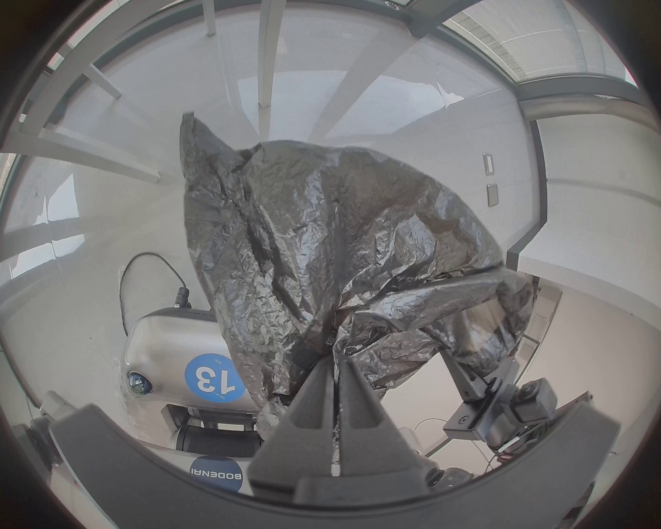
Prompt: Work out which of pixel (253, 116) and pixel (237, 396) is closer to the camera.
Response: pixel (237, 396)

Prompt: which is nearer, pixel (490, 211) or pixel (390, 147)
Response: pixel (390, 147)

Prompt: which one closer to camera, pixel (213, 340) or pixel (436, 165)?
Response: pixel (213, 340)

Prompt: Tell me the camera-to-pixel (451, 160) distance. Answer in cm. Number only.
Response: 56.8

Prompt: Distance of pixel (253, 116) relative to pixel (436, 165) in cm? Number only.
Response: 62.2

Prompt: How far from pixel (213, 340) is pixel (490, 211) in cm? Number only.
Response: 122.3

